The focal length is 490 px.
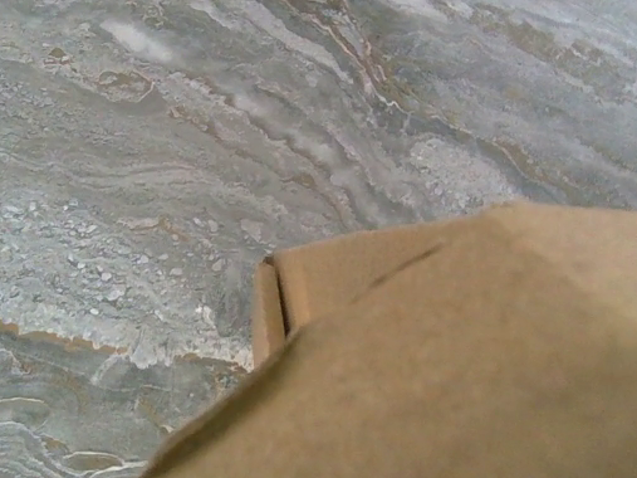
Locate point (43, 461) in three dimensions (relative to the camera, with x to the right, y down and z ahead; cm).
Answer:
(-8.6, 6.9, 15.3)

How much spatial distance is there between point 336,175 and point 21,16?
0.151m

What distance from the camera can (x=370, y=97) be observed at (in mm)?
249

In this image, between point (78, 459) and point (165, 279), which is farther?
point (165, 279)

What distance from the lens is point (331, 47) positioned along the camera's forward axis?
0.255 metres

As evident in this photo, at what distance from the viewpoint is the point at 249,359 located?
0.182 metres

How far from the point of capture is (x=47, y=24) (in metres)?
0.217

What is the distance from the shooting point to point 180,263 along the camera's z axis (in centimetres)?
19.0

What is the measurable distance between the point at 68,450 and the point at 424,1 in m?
0.284

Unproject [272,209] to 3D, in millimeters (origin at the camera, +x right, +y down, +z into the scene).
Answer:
(-19, -12, 209)

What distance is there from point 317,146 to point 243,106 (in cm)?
3.8

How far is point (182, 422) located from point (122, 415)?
0.065 feet

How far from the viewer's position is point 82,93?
20.8 cm

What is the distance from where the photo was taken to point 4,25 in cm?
21.1

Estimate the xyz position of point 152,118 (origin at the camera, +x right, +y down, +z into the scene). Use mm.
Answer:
(-70, -51, 212)

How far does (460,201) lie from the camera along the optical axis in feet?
0.778

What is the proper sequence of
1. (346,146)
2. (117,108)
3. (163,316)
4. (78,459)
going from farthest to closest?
(346,146)
(117,108)
(163,316)
(78,459)

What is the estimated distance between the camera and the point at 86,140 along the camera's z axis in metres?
0.200

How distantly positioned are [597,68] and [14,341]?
1.134 feet

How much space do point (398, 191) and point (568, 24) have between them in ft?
0.642

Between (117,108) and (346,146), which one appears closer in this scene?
(117,108)

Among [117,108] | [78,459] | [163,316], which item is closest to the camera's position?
[78,459]
